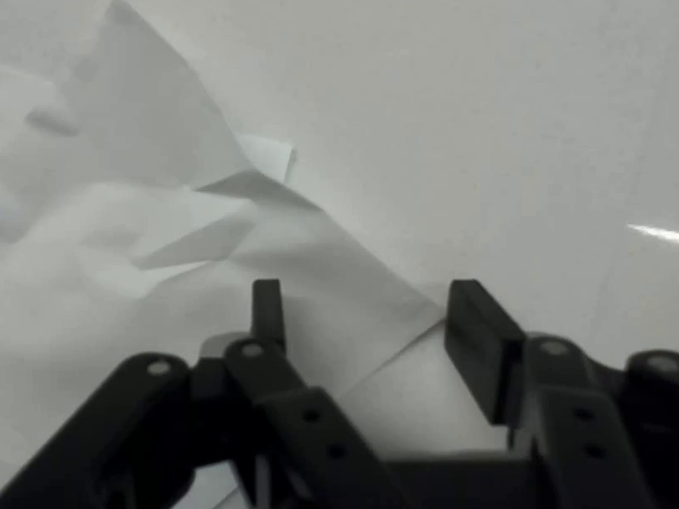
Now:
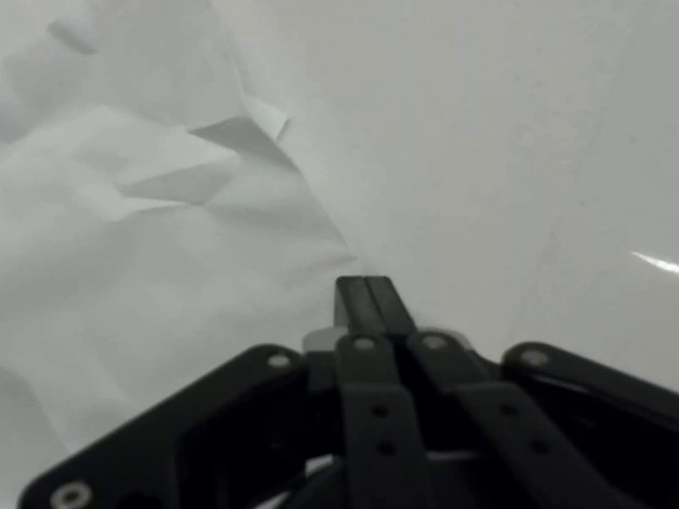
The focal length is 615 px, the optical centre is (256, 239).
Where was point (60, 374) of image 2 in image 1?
hidden
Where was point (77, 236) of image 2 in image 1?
[103, 323]
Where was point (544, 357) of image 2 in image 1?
on the gripper
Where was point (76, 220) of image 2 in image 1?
[99, 307]
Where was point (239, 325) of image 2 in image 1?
hidden
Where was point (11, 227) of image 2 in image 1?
[33, 329]
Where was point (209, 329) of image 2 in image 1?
hidden
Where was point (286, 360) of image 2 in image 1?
on the gripper
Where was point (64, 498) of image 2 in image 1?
on the gripper
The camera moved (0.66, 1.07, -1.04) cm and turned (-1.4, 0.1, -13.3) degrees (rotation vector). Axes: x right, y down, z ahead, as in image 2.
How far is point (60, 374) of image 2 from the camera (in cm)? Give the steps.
Match in image 1: hidden, so can't triangulate
Depth ≈ 21.4 cm
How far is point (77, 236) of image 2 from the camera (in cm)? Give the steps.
Match in image 1: (103, 323)
Lens distortion: small
With the camera's turn undone = (103, 323) rotated by (1.4, -0.1, 13.3) degrees = (89, 270)
Parallax in y = 270 − 236 = 34 px
Pixels from centre = 270 − 239 = 31 px
Depth = (focal length × move down − pixels from centre × move ahead) ÷ parallax = (615 × 1.07 − 31 × (-1.04)) ÷ 34 = (658.05 − (-32.24)) ÷ 34 = 690.29 ÷ 34 = 20.3 cm
